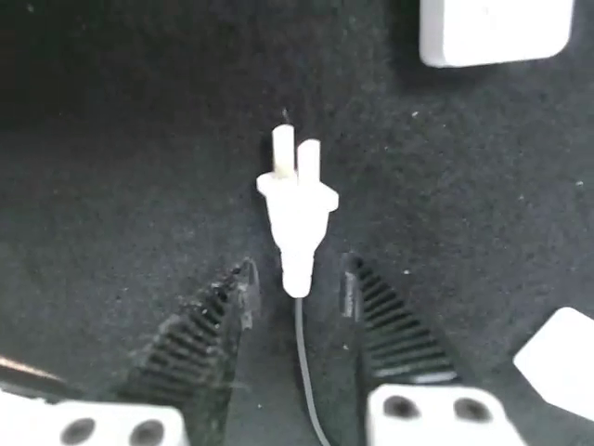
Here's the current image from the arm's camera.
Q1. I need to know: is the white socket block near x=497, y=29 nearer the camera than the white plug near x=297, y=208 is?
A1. yes

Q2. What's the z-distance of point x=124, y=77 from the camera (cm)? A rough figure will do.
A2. about 12 centimeters

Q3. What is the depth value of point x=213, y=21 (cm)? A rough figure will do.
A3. about 11 centimeters

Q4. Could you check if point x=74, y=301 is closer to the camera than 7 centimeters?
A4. no

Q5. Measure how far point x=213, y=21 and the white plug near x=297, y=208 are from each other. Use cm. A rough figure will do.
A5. about 5 centimeters

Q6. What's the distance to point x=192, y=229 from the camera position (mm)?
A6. about 135 millimeters

